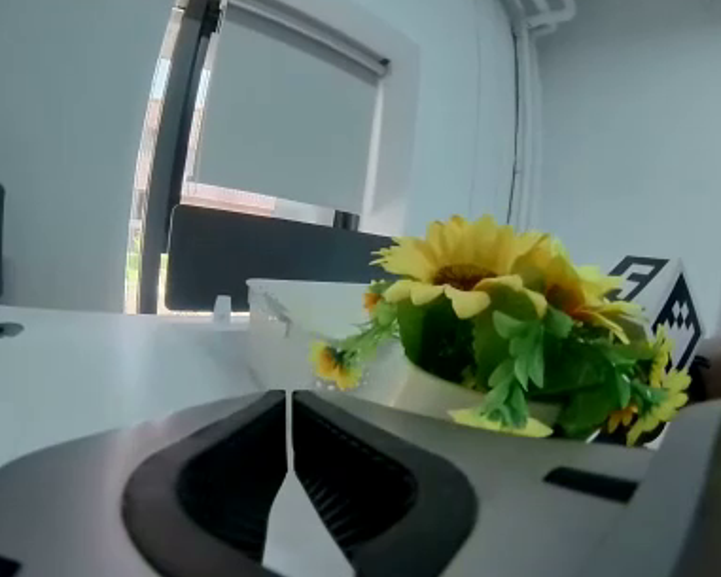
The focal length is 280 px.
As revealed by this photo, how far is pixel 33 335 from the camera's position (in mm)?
278

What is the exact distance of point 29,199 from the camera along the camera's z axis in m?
0.361

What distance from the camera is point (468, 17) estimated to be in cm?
114.9

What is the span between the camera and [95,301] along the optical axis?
1.757ft

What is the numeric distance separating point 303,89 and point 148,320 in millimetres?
880

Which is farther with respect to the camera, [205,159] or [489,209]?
[489,209]

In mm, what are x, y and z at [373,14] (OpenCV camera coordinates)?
(105, -932, 746)

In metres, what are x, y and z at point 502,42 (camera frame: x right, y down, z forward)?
(1.013, -1.507, 1.437)

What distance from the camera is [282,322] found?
0.337 m

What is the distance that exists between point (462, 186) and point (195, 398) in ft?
4.367

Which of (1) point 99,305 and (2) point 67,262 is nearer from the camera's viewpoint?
(2) point 67,262

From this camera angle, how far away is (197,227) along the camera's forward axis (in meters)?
0.505

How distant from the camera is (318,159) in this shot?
95.1 cm

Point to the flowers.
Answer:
(513, 330)

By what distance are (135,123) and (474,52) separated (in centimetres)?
160.6

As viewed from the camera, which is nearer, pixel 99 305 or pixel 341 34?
pixel 99 305

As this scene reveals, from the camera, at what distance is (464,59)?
3.786ft

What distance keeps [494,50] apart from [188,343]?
2115 mm
